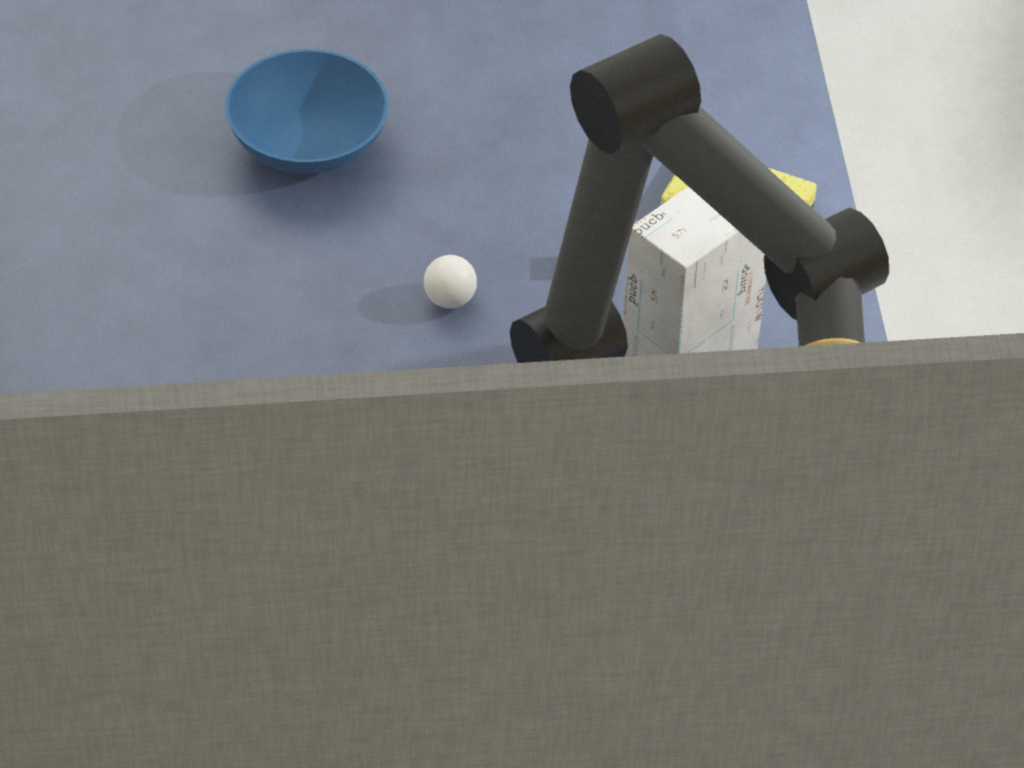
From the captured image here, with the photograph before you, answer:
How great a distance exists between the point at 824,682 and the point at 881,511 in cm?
17.8

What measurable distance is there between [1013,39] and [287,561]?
1.99m

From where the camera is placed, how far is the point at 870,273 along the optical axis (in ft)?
8.03

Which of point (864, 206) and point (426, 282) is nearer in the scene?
point (426, 282)

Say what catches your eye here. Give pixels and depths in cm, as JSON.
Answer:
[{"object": "ball", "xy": [450, 281], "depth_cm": 276.1}]

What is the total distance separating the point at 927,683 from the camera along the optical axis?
7.630 ft

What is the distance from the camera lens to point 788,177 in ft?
9.41

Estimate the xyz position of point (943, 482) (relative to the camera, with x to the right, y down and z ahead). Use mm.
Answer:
(270, 62, 2167)

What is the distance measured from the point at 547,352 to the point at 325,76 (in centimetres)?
47.5

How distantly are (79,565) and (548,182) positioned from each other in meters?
0.86

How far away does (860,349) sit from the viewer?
2.09 metres

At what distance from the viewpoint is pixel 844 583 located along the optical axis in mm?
2234

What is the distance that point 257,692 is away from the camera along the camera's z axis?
225.6 cm

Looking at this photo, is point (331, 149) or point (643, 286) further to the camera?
point (331, 149)

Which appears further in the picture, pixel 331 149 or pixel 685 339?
pixel 331 149

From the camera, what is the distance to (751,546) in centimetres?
219.5

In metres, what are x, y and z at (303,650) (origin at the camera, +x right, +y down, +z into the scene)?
(-0.134, 0.172, 2.227)

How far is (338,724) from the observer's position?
2.29m
